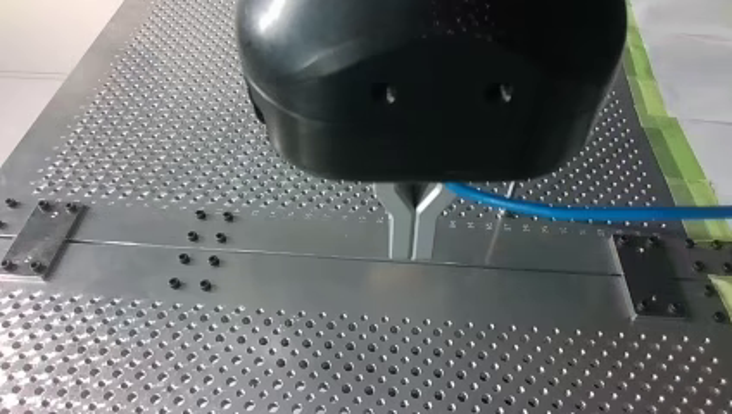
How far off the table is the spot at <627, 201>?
approx. 0.0 inches
